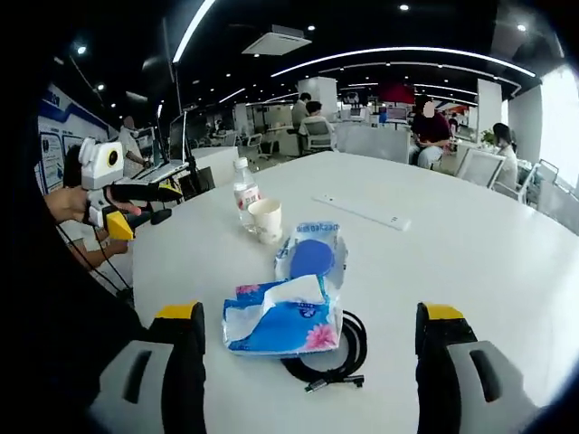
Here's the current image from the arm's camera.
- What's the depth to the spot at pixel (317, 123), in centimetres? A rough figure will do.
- 281 centimetres.
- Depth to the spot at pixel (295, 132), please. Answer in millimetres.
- 3380 millimetres.
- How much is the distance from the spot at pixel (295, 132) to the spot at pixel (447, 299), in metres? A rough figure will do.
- 3.66 metres.
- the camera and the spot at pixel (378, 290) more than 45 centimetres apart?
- Nope.
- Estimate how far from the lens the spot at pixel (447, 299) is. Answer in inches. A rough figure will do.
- 9 inches.
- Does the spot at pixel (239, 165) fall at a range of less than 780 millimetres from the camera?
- Yep.
